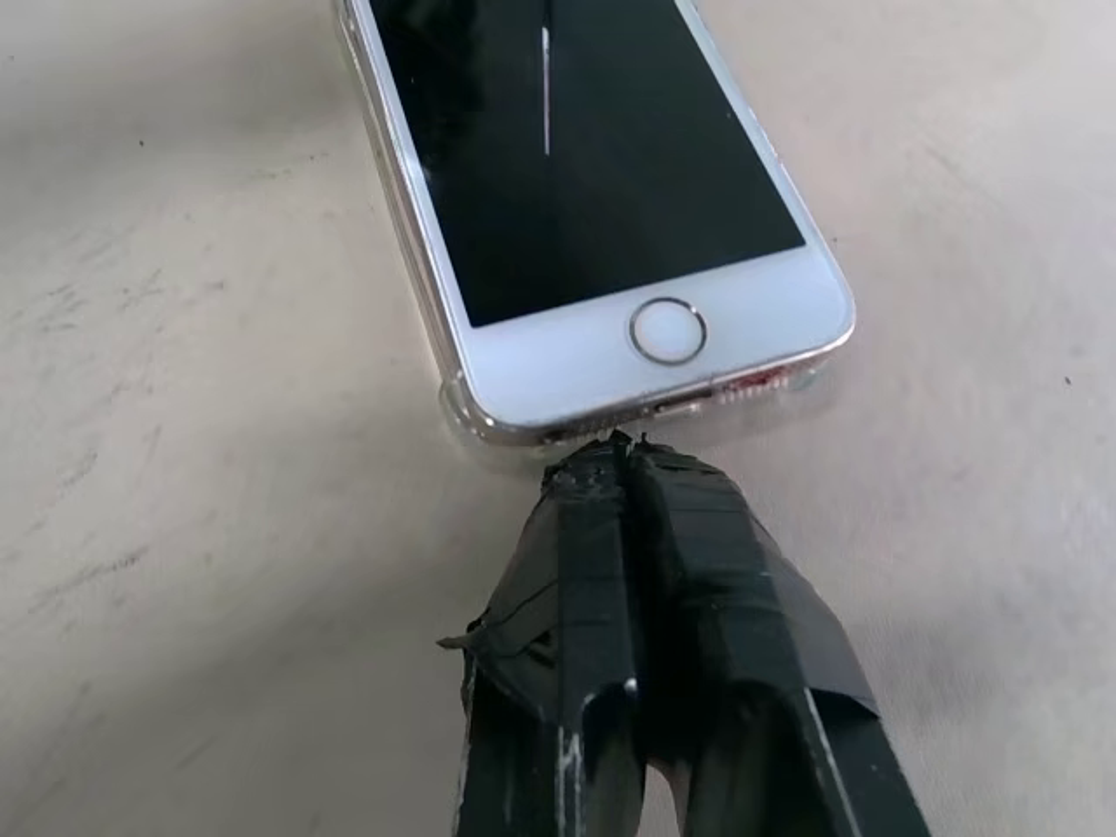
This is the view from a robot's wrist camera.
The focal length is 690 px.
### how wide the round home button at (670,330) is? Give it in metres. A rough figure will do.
0.01 metres.

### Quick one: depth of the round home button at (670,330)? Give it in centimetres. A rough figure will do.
10 centimetres.

